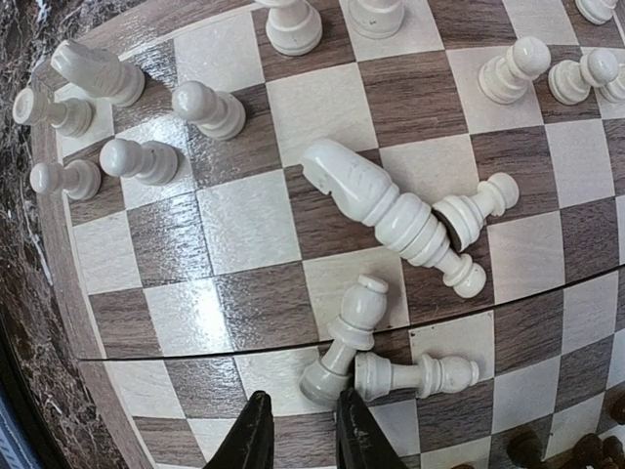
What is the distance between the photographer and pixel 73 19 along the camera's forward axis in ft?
0.436

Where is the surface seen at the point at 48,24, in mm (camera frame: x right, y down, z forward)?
(-156, -129, 135)

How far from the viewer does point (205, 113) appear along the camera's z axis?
83 mm

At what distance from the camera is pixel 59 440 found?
17.0cm

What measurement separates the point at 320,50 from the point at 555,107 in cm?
8.5

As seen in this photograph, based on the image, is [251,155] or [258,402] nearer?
[258,402]

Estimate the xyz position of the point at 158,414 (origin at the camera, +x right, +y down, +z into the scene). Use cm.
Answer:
(-6.2, 7.7, 12.1)

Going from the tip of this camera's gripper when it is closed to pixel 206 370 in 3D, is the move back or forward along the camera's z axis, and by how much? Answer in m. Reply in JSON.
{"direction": "forward", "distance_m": 0.021}

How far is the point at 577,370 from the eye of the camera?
98 millimetres

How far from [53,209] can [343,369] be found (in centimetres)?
13.3

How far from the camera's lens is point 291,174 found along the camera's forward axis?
104 millimetres

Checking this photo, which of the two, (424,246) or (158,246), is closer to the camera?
(424,246)

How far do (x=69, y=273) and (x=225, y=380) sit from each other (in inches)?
3.16

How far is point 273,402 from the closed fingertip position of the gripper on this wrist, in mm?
24

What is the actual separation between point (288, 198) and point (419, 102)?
0.171 feet

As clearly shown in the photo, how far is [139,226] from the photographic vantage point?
11.2 cm

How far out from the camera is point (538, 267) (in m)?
0.096

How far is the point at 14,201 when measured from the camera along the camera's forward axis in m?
0.150

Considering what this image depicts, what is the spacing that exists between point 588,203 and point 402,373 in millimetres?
91

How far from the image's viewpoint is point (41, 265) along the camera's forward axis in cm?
15.1

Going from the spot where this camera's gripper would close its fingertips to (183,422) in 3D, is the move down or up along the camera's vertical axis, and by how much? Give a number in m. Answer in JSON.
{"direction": "down", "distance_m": 0.027}

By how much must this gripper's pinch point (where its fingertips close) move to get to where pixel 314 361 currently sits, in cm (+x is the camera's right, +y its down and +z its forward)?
(0.3, -1.1, 1.0)

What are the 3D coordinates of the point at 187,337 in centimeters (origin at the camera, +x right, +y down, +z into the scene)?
(-4.2, 3.7, 11.4)

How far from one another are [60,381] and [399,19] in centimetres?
25.6
